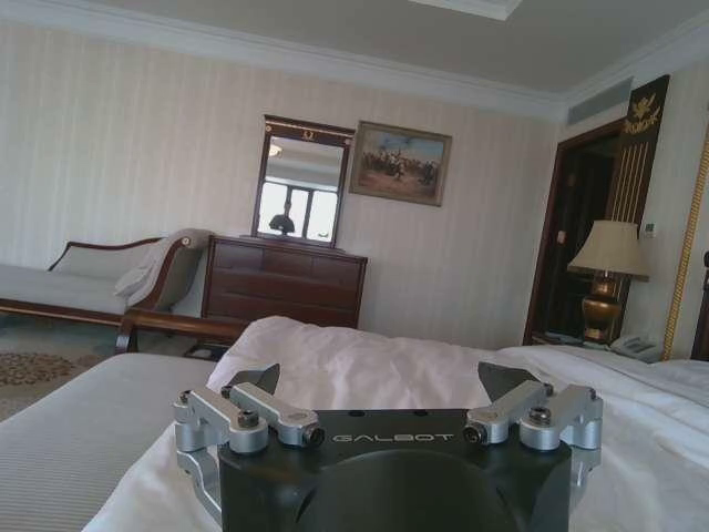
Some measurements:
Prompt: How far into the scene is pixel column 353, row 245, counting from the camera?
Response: approx. 12.3 ft

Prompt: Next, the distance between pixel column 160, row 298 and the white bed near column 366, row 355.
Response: approx. 6.7 ft

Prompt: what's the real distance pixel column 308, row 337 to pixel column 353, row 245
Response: approx. 7.5 ft

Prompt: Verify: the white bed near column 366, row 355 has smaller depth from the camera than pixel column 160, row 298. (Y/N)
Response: Y

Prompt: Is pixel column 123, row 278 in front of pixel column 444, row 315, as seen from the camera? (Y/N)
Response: Y

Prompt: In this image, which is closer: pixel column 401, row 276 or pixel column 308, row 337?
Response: pixel column 308, row 337

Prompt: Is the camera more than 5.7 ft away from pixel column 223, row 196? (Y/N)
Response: Y

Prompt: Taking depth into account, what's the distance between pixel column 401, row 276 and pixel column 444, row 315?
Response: approx. 1.7 ft

